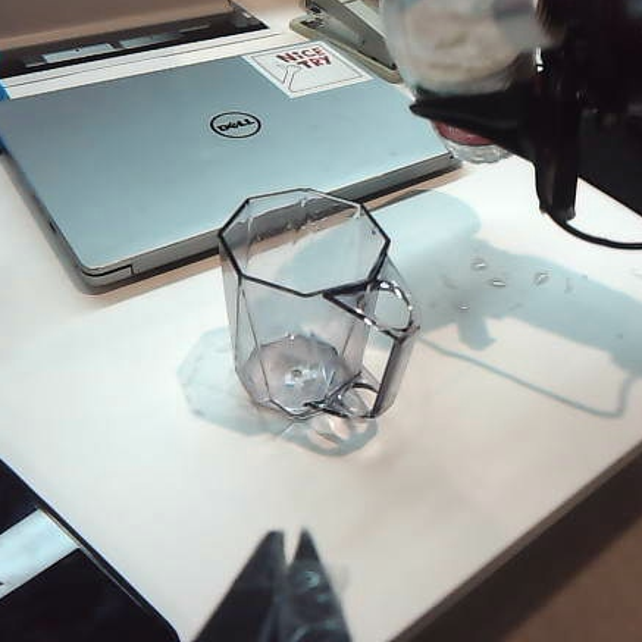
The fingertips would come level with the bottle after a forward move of 27.0 cm.
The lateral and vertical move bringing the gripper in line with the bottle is 5.3 cm right and 4.0 cm up.
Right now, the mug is 20.1 cm from the gripper tips.
